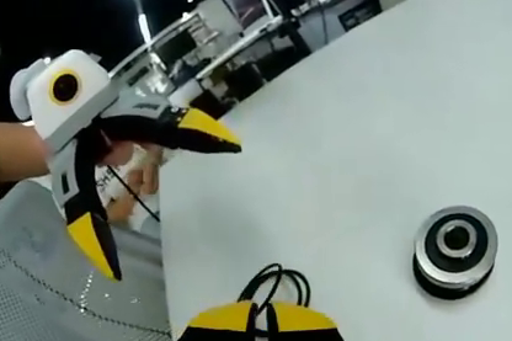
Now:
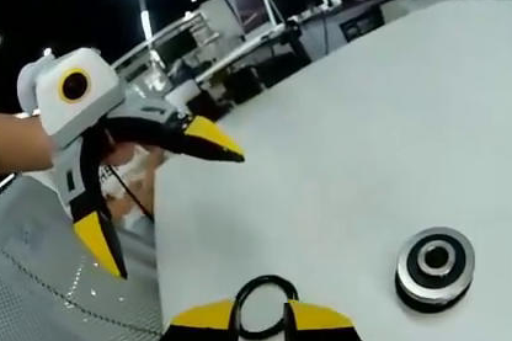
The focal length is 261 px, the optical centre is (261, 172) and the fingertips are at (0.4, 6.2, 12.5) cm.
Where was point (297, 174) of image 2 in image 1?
[300, 163]
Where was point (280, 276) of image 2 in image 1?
[288, 268]
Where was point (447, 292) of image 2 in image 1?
[469, 276]
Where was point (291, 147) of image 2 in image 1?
[293, 136]
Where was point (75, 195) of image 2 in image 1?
[69, 196]
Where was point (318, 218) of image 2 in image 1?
[326, 206]
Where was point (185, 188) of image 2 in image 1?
[186, 185]
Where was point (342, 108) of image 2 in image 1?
[345, 95]
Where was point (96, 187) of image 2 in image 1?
[91, 188]
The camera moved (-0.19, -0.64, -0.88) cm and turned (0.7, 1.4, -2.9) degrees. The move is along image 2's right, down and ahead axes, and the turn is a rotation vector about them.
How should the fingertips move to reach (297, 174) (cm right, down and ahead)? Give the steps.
In image 1: (300, 163)
Lens distortion: small
With the camera's turn undone = (300, 163) rotated by (-0.7, -1.4, 2.9) degrees = (294, 168)
Shift in y = 168 - 174 = -6 px, too small to triangulate
Estimated depth ~ 24.9 cm
Right of the camera = (x - centre x) * depth / focal length = (297 - 261) * 24.9 / 261 = 3.4 cm
Down from the camera = (y - centre y) * depth / focal length = (174 - 172) * 24.9 / 261 = 0.2 cm
Offset = (right, down, depth) - fingertips = (3.4, 0.2, 24.9) - (0.4, 6.2, 12.5) = (3.0, -6.0, 12.4) cm
Is that point where the fingertips would close? no
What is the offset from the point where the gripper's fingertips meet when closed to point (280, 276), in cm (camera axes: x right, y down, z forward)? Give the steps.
In image 1: (288, 268)
Lens distortion: small
With the camera's turn undone = (288, 268) rotated by (-0.7, -1.4, 2.9) degrees = (277, 273)
Shift in x = 277 - 280 = -3 px, too small to triangulate
Estimated depth ~ 16.4 cm
Right of the camera ~ 1.2 cm
Down from the camera ~ 6.9 cm
Offset = (right, down, depth) - fingertips = (1.2, 6.9, 16.4) - (0.4, 6.2, 12.5) = (0.8, 0.7, 3.9) cm
Is that point where the fingertips would close? no
